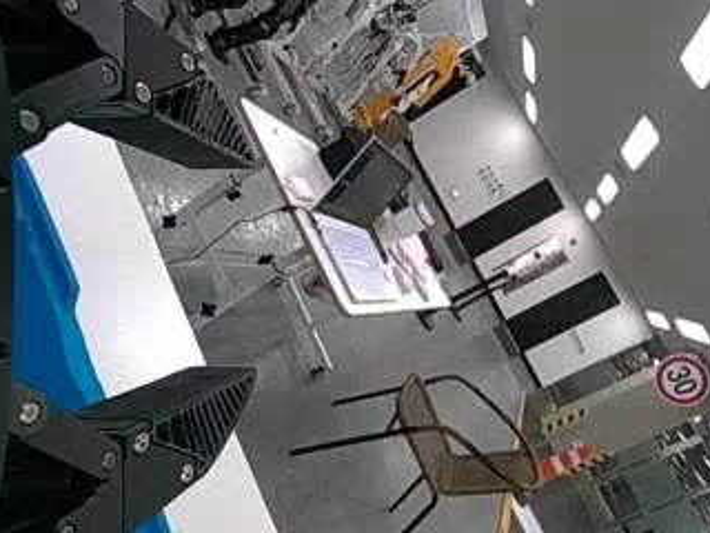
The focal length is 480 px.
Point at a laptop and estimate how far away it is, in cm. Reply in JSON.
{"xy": [376, 174], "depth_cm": 124.9}
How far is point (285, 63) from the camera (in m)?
4.434
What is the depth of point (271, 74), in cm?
392.2
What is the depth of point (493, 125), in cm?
844.9
